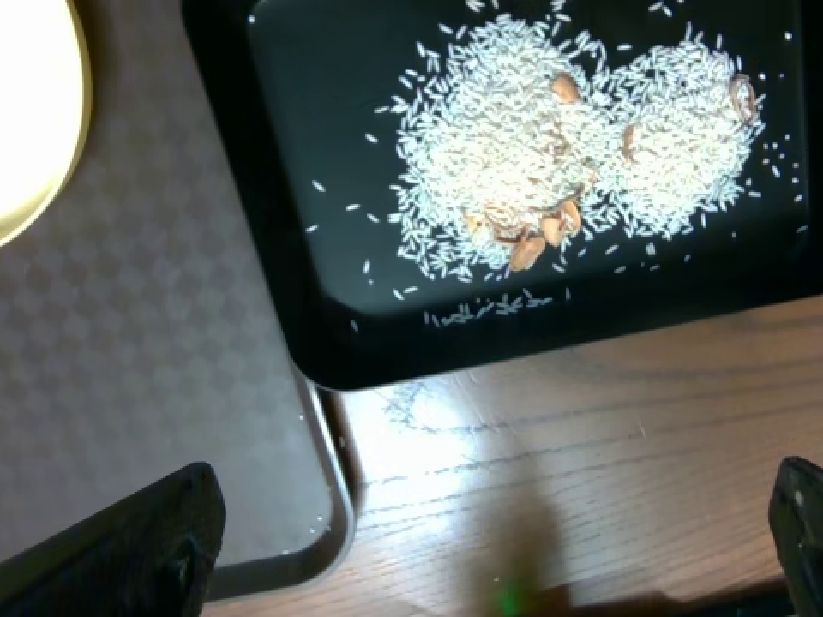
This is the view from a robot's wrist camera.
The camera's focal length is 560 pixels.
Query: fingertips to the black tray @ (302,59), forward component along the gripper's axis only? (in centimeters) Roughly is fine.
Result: 20 cm ahead.
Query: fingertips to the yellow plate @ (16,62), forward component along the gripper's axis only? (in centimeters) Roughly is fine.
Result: 19 cm ahead.
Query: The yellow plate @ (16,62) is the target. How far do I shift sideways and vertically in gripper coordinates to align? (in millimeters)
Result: It's 207 mm to the left and 68 mm up.
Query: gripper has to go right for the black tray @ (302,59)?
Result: No
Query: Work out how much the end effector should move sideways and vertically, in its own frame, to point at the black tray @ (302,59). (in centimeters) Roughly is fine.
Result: The alignment correction needed for the black tray @ (302,59) in gripper coordinates is 8 cm to the left and 7 cm up.
